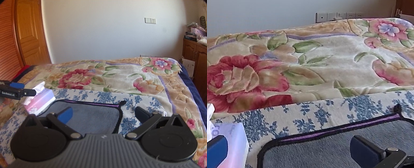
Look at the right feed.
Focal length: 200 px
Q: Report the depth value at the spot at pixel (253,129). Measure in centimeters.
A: 35.5 cm
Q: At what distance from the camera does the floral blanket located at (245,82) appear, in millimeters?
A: 514 mm
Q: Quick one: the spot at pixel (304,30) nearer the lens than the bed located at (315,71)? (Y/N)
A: N
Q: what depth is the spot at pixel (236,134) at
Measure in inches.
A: 10.7 in
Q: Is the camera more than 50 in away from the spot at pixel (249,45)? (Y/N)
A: N
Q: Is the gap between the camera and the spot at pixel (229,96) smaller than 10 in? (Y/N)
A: N
